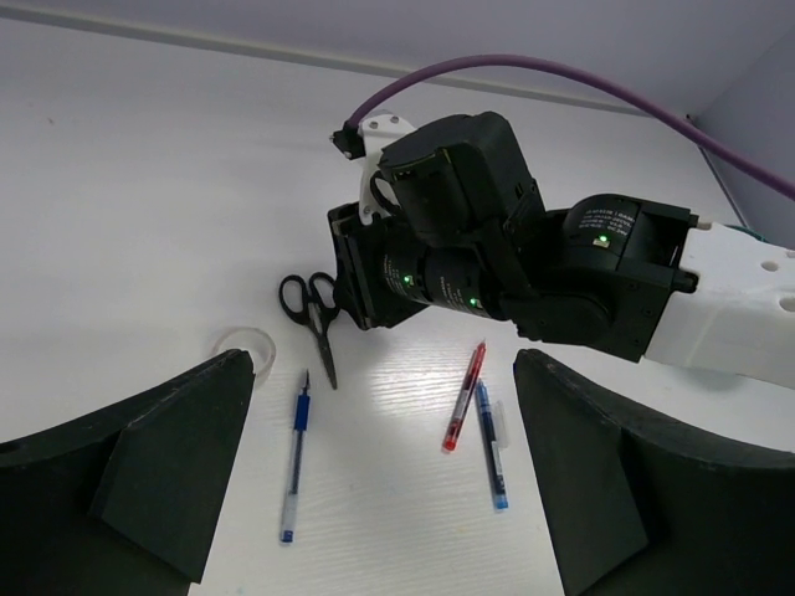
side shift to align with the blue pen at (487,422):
Right by 9 cm.
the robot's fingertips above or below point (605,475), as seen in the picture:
Above.
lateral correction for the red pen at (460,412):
Right.
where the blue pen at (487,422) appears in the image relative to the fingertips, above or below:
Below.
